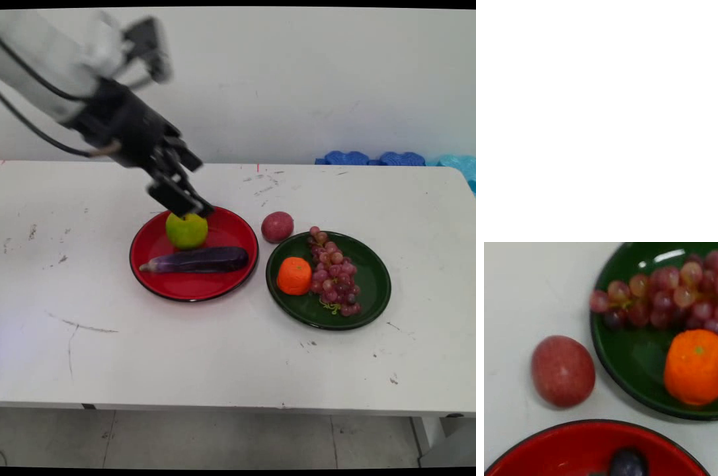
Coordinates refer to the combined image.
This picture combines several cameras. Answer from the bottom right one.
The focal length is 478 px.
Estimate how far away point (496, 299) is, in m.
0.510
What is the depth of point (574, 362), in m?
0.423
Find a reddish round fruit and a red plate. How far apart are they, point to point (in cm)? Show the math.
Reddish round fruit: at (561, 370), depth ≈ 41.7 cm
Red plate: at (521, 465), depth ≈ 42.6 cm
Offset across the image ≈ 9.1 cm
Depth offset = 42.6 − 41.7 = 0.9 cm
Total distance = √(offset across the image² + depth offset²) = √(9.1² + 0.9²) = 9.1 cm
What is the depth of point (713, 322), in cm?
43.0
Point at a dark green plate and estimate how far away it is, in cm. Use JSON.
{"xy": [633, 354], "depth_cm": 47.0}
